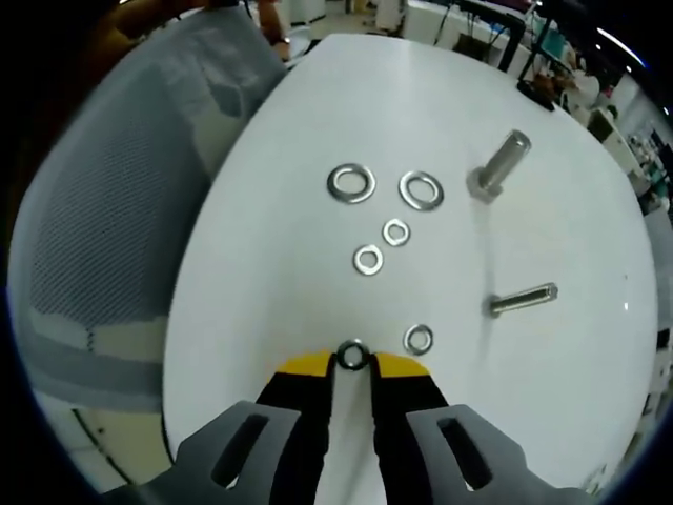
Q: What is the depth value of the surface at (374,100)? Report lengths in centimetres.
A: It's about 19.8 cm away.
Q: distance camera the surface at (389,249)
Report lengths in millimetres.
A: Close to 142 mm.
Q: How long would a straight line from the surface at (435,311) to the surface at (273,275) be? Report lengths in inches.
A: Around 4.2 in, point to point.
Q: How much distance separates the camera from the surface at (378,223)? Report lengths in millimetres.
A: 149 mm from the camera.
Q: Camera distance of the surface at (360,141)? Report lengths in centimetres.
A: Looks like 17.4 cm.
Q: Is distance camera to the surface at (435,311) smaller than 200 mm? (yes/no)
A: yes
